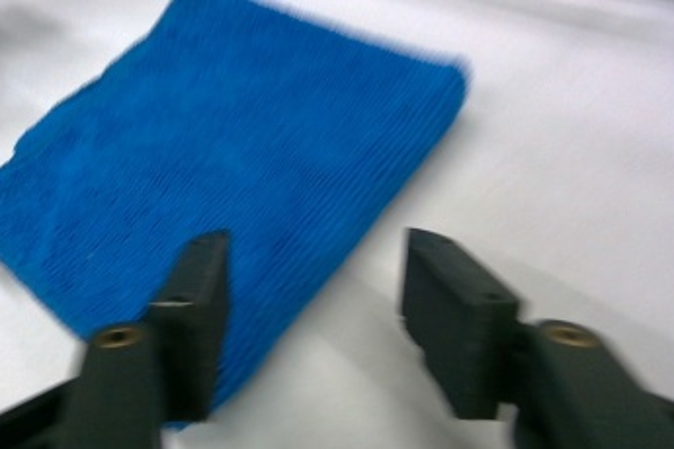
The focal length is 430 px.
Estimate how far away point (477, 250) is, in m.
0.131
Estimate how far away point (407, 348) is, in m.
0.121
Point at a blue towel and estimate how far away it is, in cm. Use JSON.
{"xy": [256, 127], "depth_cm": 16.6}
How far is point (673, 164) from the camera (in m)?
0.130
